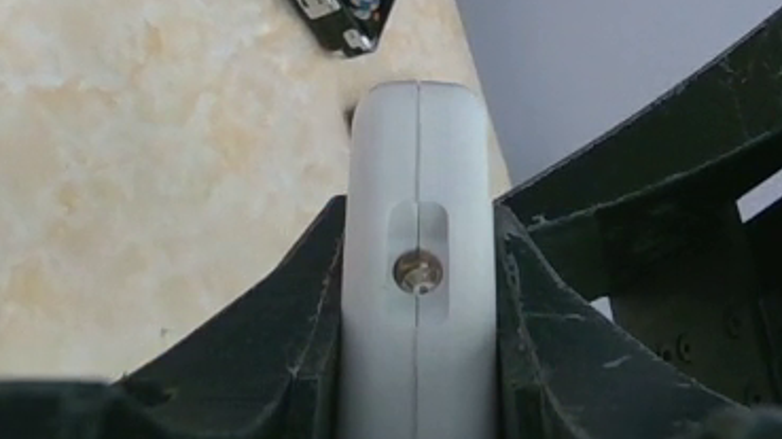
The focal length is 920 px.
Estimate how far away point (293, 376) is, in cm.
8.1
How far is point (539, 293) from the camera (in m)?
0.10
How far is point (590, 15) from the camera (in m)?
0.90
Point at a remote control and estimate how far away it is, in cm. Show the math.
Pixel: (416, 319)
Endpoints: (342, 317), (494, 317)
Apparent size = 494 - 342 = 152 px
True size ≈ 1.6 cm
Depth = focal length · true size / apparent size = 920 · 1.6 / 152 = 9.7 cm
